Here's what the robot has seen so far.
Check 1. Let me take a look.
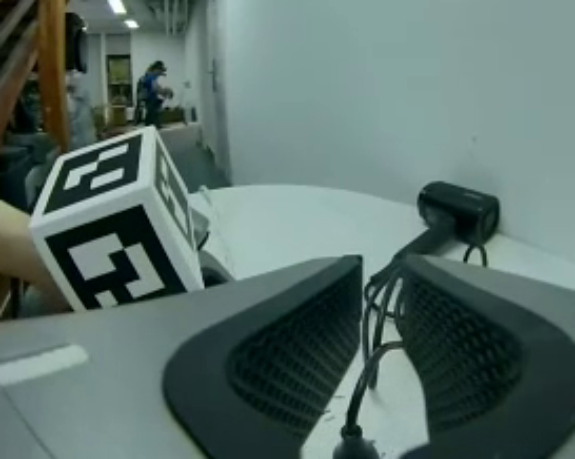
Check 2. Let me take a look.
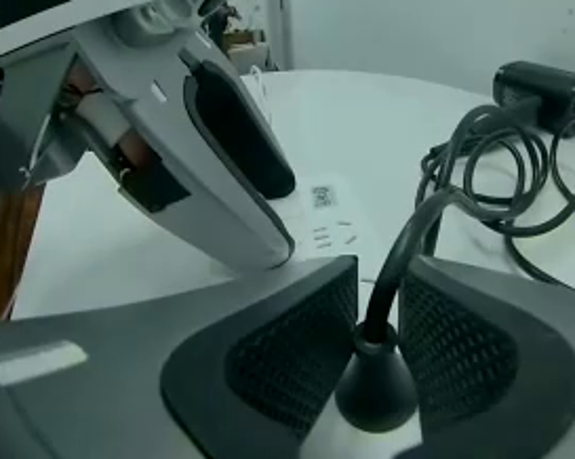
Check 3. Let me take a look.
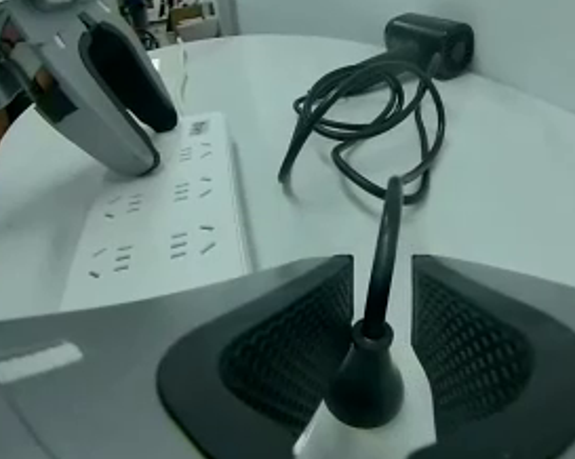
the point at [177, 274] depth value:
16 centimeters
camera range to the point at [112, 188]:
21 centimeters
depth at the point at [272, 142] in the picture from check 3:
28 centimeters
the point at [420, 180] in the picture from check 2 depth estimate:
25 centimeters
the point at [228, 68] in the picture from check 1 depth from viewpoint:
223 centimeters
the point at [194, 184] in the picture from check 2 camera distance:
12 centimeters
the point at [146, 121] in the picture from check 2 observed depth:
10 centimeters
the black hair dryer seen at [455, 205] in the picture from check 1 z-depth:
43 centimeters
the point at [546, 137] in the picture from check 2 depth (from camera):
27 centimeters
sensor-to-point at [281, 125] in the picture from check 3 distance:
30 centimeters
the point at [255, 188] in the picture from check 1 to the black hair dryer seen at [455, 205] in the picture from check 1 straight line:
45 centimeters
